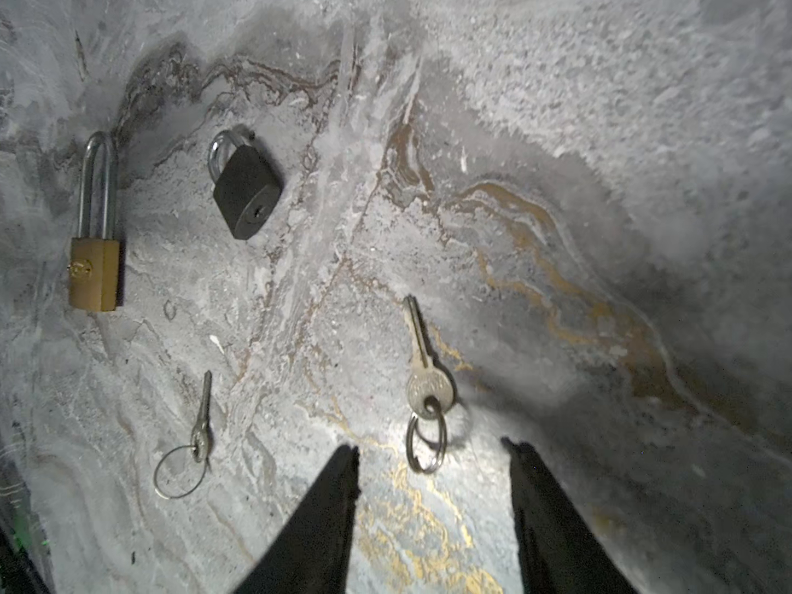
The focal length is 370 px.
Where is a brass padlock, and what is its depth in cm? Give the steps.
Pixel: (92, 253)
Edge pixels: (91, 310), (101, 131)
Size in the image = sqrt((101 - 91)^2 + (310 - 131)^2) = 179 px
True size ≈ 11.4 cm
Depth = focal length * true size / size in the image = 370 * 11.4 / 179 = 23.6 cm
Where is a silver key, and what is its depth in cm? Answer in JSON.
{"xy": [427, 380], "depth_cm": 12.7}
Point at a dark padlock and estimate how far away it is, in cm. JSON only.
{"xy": [245, 180], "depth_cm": 16.6}
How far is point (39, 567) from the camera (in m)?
0.314
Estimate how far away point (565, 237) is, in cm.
10.8
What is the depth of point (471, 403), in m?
0.121
